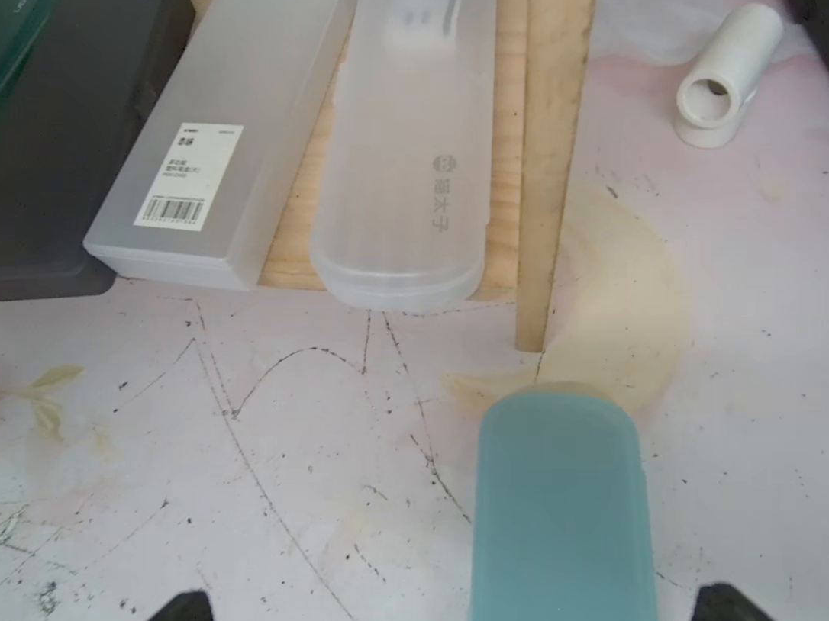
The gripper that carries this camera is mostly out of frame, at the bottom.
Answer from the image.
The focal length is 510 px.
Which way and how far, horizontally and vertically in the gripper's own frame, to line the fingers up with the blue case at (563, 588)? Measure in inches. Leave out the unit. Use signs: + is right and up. 1.8, -3.8
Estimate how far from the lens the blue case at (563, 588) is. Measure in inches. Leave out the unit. 8.3
